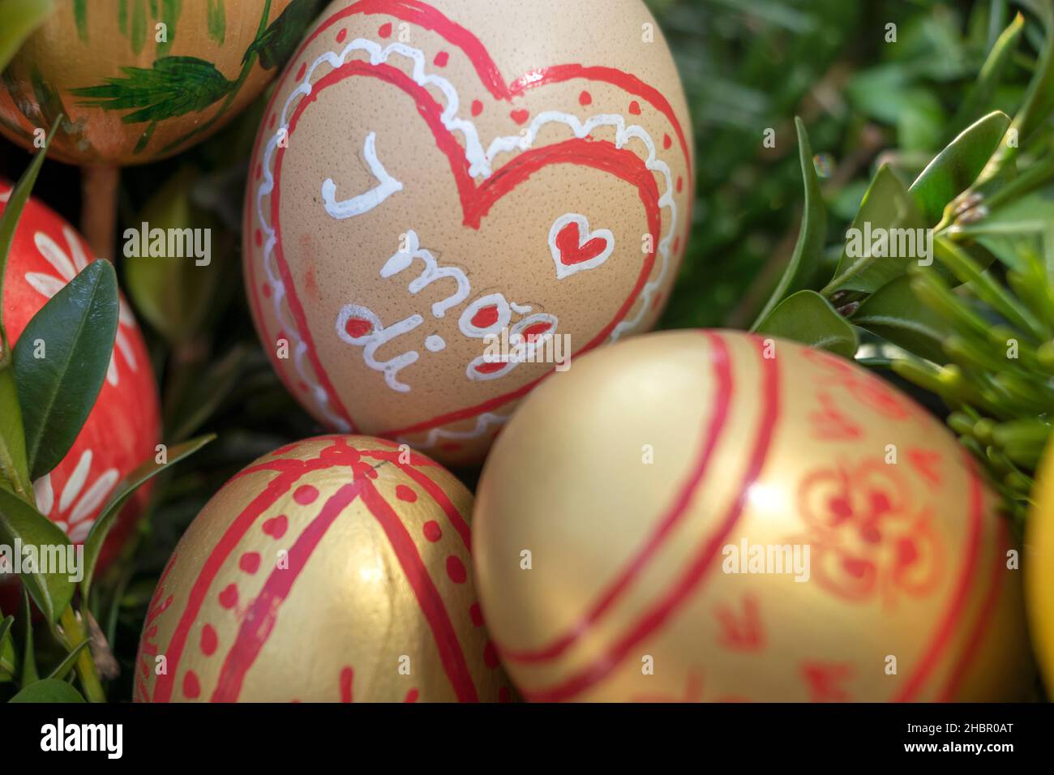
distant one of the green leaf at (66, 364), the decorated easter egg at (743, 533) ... green leaf
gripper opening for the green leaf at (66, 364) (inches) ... 0.4
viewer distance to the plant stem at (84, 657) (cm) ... 15.6
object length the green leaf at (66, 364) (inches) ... 0.9
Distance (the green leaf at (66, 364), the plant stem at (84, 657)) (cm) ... 3.1
